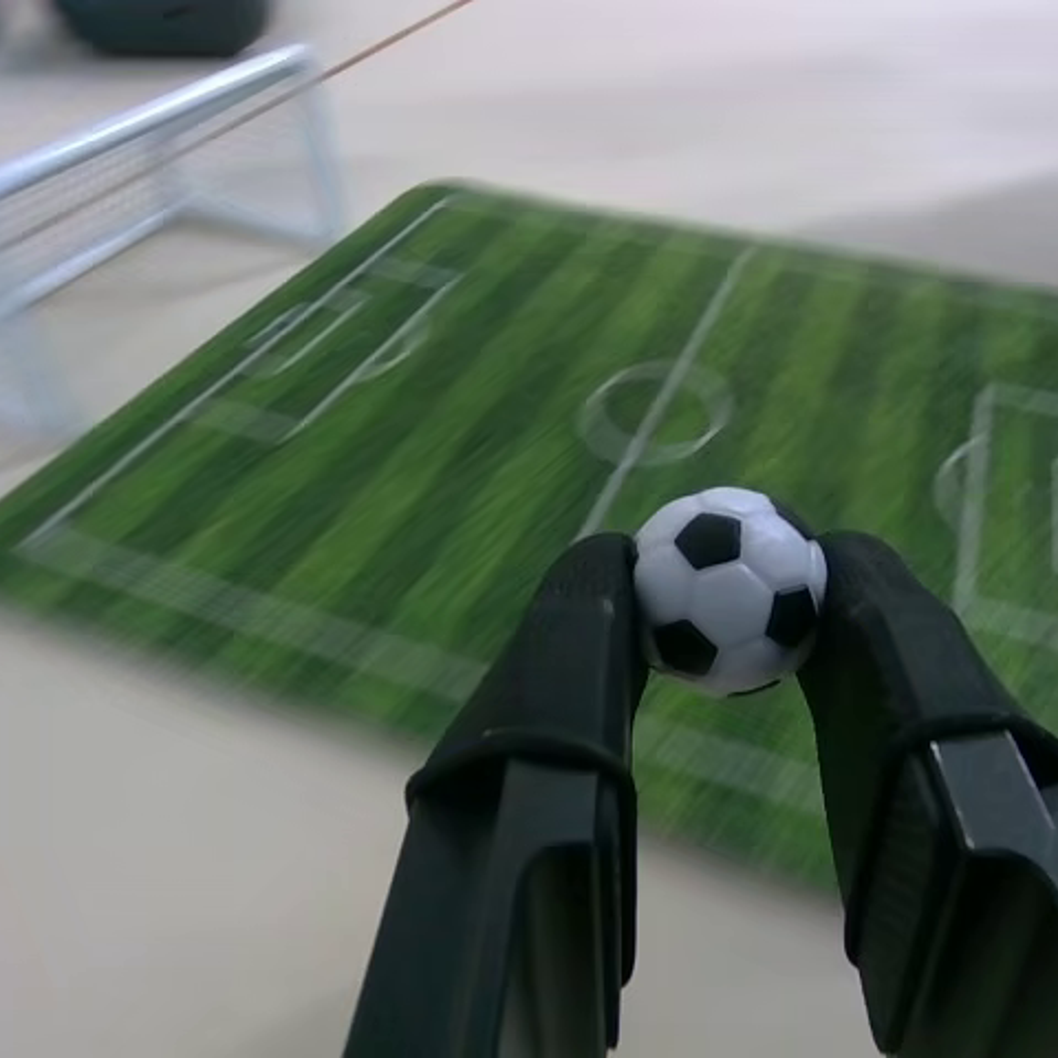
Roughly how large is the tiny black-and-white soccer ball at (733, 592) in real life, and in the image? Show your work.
Actual span ≈ 2.2 cm
Edge pixels: (713, 488), (753, 691)
Span in the image = sqrt((753 - 713)^2 + (691 - 488)^2) = 207 px
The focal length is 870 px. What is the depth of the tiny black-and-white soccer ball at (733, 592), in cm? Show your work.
Depth = focal length * actual span / span in the image = 870 * 2.2 / 207 = 9.2 cm
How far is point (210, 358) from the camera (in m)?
0.232
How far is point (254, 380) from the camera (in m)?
0.225
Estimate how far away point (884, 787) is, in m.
0.067
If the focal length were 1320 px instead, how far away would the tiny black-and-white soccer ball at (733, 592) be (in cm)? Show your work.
Depth = focal length * actual span / span in the image = 1320 * 2.2 / 207 = 14.0 cm
